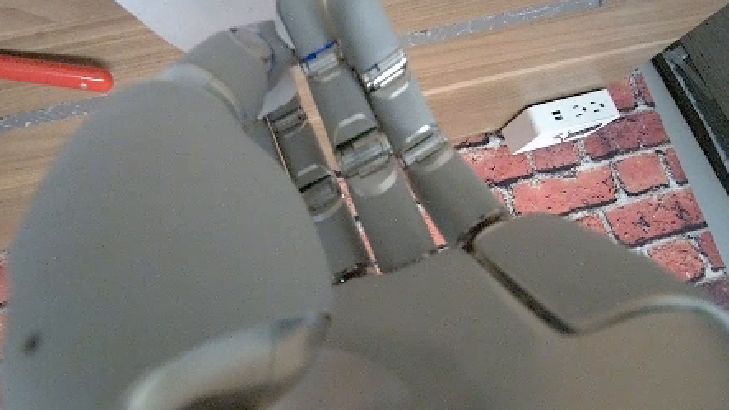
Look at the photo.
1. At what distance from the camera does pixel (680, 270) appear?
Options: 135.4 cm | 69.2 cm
69.2 cm
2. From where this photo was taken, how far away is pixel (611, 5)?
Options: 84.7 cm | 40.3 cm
40.3 cm
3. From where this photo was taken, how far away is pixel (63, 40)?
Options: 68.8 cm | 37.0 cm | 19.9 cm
19.9 cm
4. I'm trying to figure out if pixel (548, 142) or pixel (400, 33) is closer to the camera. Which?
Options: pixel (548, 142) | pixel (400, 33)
pixel (400, 33)
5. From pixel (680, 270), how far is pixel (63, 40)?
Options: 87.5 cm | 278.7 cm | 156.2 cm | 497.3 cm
87.5 cm
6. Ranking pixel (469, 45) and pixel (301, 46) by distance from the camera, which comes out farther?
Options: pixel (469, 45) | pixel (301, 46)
pixel (469, 45)
